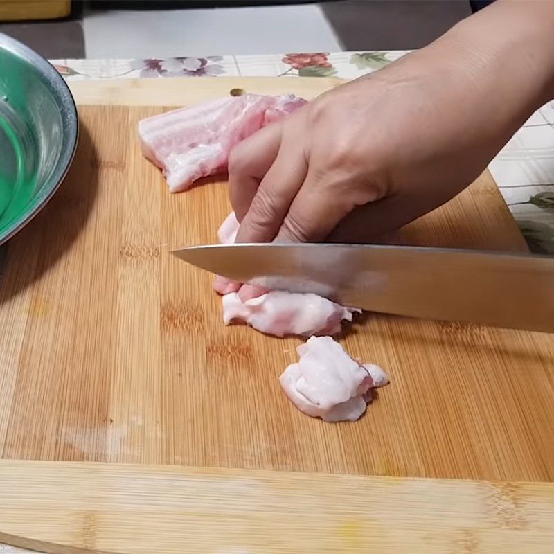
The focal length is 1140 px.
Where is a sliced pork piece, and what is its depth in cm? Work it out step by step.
Location: (208, 134)
Edges: (148, 158), (300, 98)
Size in pixels = √((300 - 148)² + (158 - 98)²) = 163 px
True size ≈ 10.0 cm
Depth = focal length · true size / size in pixels = 1140 · 10.0 / 163 = 69.9 cm
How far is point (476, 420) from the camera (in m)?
0.593
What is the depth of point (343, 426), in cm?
58.2
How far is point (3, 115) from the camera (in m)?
0.711
